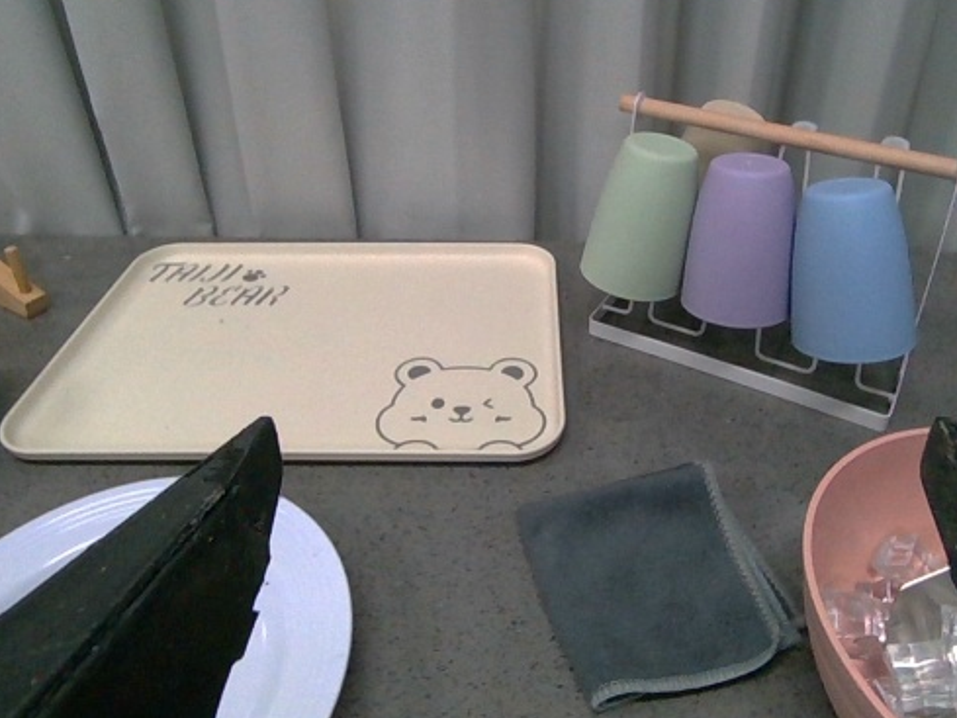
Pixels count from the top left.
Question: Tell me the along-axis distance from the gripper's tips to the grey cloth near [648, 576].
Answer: 8 inches.

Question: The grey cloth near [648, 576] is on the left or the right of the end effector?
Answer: Right.

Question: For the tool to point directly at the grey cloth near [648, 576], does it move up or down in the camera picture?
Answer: Down.

